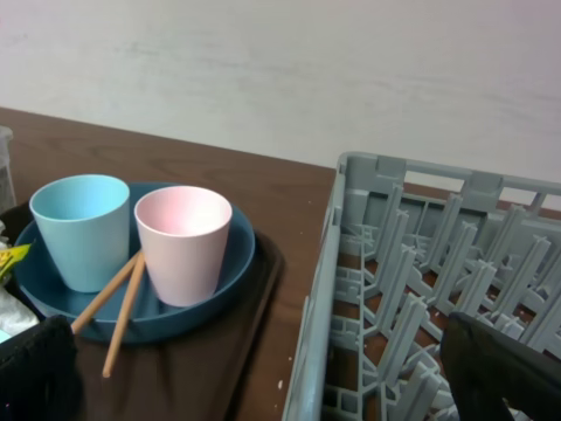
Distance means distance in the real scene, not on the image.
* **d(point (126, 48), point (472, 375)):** 658 mm.
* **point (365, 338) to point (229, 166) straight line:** 354 mm.
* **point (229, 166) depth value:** 580 mm.
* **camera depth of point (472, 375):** 87 mm.
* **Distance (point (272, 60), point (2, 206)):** 398 mm.
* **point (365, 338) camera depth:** 304 mm.
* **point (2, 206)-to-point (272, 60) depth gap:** 173 mm.
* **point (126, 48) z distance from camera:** 595 mm.
